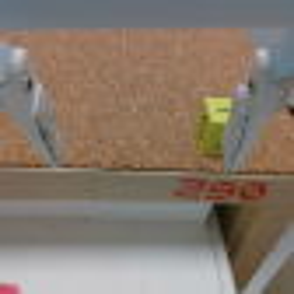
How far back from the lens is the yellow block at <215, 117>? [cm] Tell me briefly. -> Measured from the camera, the yellow block at <215, 117> is 28.7 centimetres away.
